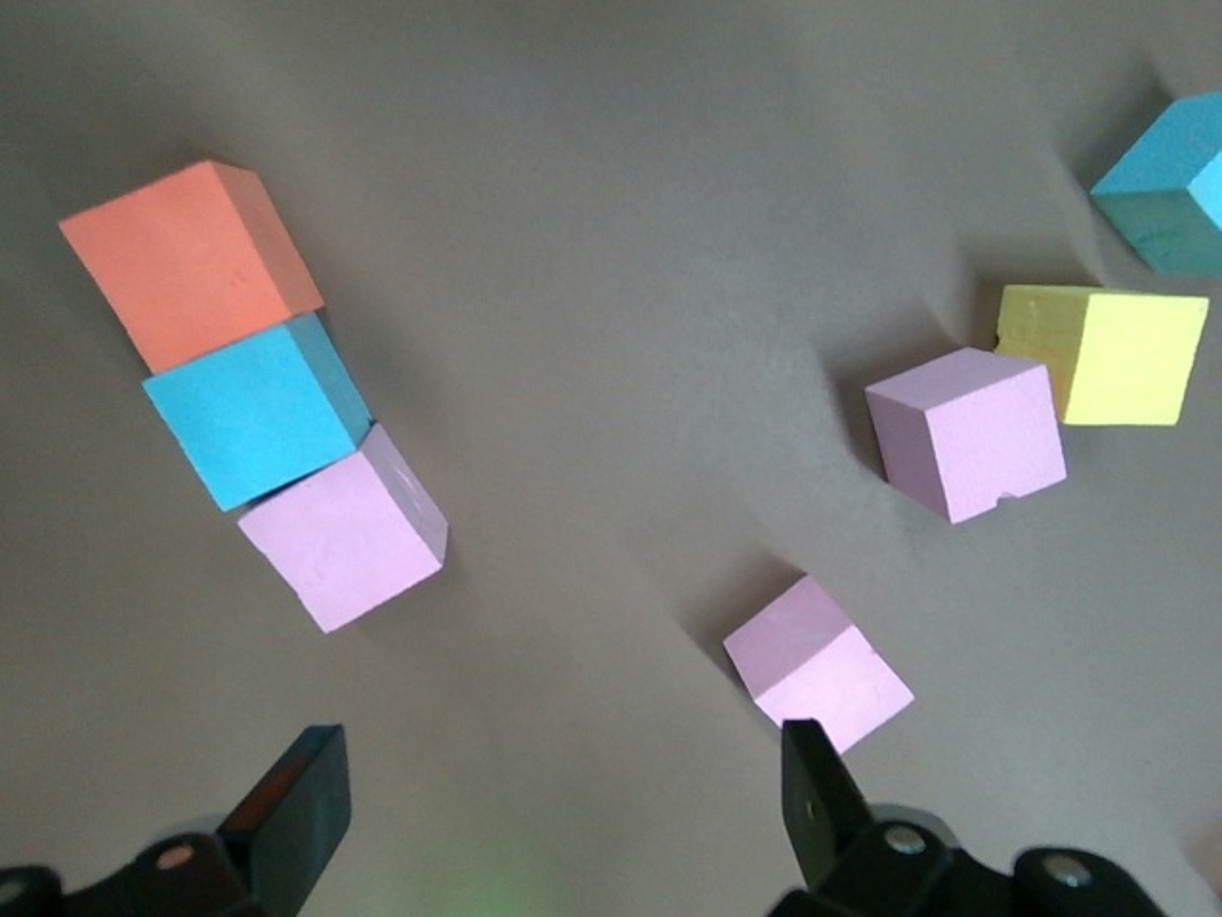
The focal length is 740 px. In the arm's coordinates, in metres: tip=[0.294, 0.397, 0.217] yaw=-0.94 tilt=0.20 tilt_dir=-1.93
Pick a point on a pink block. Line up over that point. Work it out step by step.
Pink block: at (354, 533)
Going straight down, the gripper lands at: (541, 461)
Gap right in the picture ≈ -0.081 m
Gap up in the picture ≈ -0.010 m
Picture right, in the arm's axes = (cos(yaw), sin(yaw)) = (cos(-0.94), sin(-0.94)) = (0.590, -0.808)
Picture up, in the arm's axes = (-sin(yaw), cos(yaw)) = (0.808, 0.590)
Move = gap right × picture right + gap up × picture up = -0.081 × (0.590, -0.808) + (-0.010) × (0.808, 0.590) = (-0.056, 0.060) m
New position = tip + move = (0.294, 0.397) + (-0.056, 0.060) = (0.238, 0.457) m
Length of the move = √((-0.056)² + 0.060²) = 0.082 m
Lined up already (within 0.02 m)? 0.082 ≥ 0.02, so no
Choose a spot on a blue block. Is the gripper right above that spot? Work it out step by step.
Blue block: at (260, 411)
Going straight down, the gripper lands at: (541, 461)
Gap right in the picture ≈ -0.111 m
Gap up in the picture ≈ 0.043 m
Picture right, in the arm's axes = (cos(yaw), sin(yaw)) = (cos(-0.94), sin(-0.94)) = (0.590, -0.808)
Picture up, in the arm's axes = (-sin(yaw), cos(yaw)) = (0.808, 0.590)
Move = gap right × picture right + gap up × picture up = -0.111 × (0.590, -0.808) + 0.043 × (0.808, 0.590) = (-0.031, 0.115) m
New position = tip + move = (0.294, 0.397) + (-0.031, 0.115) = (0.263, 0.512) m
Length of the move = √((-0.031)² + 0.115²) = 0.119 m
Lined up (within 0.02 m)? 0.119 ≥ 0.02, so no
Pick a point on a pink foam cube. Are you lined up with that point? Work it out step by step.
Pink foam cube: at (808, 667)
Going straight down, the gripper lands at: (541, 461)
Gap right in the picture ≈ 0.125 m
Gap up in the picture ≈ -0.095 m
Picture right, in the arm's axes = (cos(yaw), sin(yaw)) = (cos(-0.94), sin(-0.94)) = (0.590, -0.808)
Picture up, in the arm's axes = (-sin(yaw), cos(yaw)) = (0.808, 0.590)
Move = gap right × picture right + gap up × picture up = 0.125 × (0.590, -0.808) + (-0.095) × (0.808, 0.590) = (-0.003, -0.157) m
New position = tip + move = (0.294, 0.397) + (-0.003, -0.157) = (0.291, 0.240) m
Length of the move = √((-0.003)² + (-0.157)²) = 0.157 m
Lined up (within 0.02 m)? 0.157 ≥ 0.02, so no
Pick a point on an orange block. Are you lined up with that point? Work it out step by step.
Orange block: at (197, 266)
Going straight down, the gripper lands at: (541, 461)
Gap right in the picture ≈ -0.126 m
Gap up in the picture ≈ 0.100 m
Picture right, in the arm's axes = (cos(yaw), sin(yaw)) = (cos(-0.94), sin(-0.94)) = (0.590, -0.808)
Picture up, in the arm's axes = (-sin(yaw), cos(yaw)) = (0.808, 0.590)
Move = gap right × picture right + gap up × picture up = -0.126 × (0.590, -0.808) + 0.100 × (0.808, 0.590) = (0.006, 0.161) m
New position = tip + move = (0.294, 0.397) + (0.006, 0.161) = (0.300, 0.558) m
Length of the move = √(0.006² + 0.161²) = 0.161 m
Lined up (within 0.02 m)? 0.161 ≥ 0.02, so no
